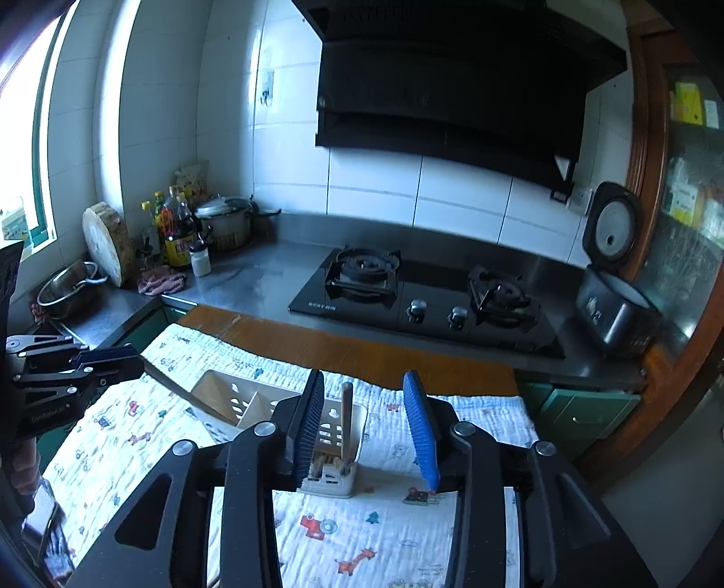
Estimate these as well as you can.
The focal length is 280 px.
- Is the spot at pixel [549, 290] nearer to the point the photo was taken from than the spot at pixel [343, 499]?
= no
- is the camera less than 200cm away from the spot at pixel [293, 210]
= yes
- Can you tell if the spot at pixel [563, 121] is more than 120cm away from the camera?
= no
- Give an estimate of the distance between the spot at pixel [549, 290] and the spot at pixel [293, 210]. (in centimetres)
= 105.5
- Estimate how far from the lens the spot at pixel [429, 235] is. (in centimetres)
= 95.1
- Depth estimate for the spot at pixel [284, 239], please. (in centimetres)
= 106.8
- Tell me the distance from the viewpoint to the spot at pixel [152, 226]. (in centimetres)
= 76.6
